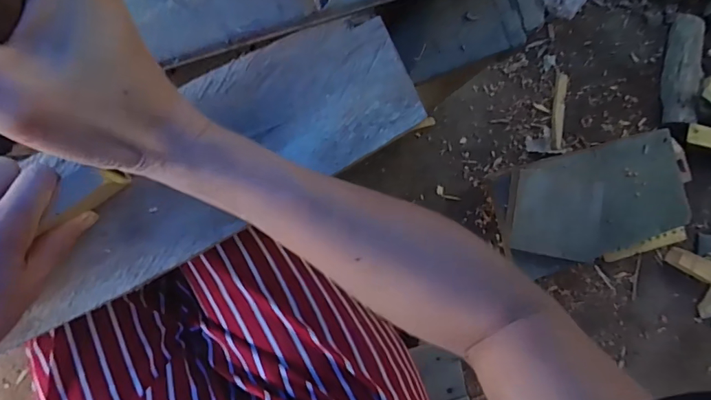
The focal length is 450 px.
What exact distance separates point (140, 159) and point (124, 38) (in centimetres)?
4.6

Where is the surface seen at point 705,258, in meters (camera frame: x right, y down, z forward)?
(0.889, 0.149, 1.150)

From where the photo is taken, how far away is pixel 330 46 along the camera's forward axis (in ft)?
1.213

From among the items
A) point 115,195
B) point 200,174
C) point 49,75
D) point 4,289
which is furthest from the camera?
point 115,195

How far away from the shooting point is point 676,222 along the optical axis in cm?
103.2

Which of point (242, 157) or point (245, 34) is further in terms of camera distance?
point (245, 34)

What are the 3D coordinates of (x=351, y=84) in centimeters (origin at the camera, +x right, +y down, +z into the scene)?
(-0.3, -9.5, 37.5)

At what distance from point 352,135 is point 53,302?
25.9 centimetres

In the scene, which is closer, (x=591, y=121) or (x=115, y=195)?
(x=115, y=195)

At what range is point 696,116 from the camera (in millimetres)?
1078

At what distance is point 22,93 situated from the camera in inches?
5.48

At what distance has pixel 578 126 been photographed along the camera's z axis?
1.129 metres

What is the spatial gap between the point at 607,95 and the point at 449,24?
886 millimetres

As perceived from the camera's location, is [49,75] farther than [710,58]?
No

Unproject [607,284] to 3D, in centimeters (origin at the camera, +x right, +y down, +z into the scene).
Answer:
(63.9, 21.4, 114.7)

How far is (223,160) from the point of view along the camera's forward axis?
0.652ft

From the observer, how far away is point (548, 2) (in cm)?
106.3

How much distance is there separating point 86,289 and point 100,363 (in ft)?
0.359

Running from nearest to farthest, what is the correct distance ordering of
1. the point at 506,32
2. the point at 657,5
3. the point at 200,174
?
the point at 200,174
the point at 506,32
the point at 657,5

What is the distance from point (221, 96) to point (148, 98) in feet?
0.605

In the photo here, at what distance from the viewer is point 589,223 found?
992 millimetres

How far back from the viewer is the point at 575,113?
1131 millimetres

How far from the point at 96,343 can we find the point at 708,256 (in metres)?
1.357
